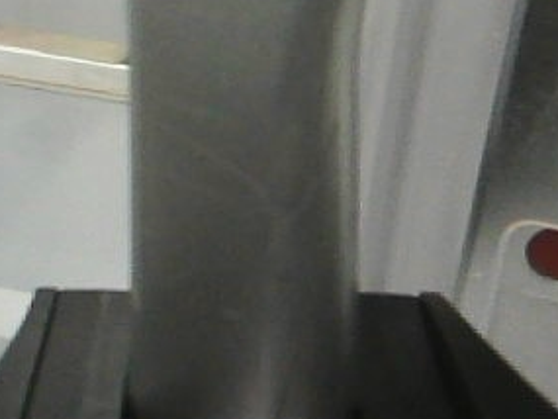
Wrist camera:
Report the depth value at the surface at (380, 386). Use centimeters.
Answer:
9.1cm
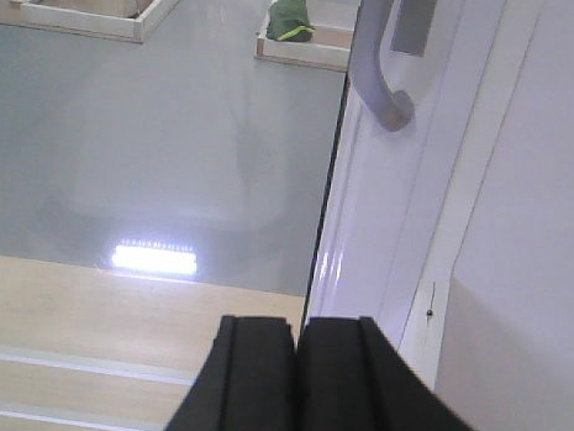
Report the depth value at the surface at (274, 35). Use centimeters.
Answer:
50.5cm
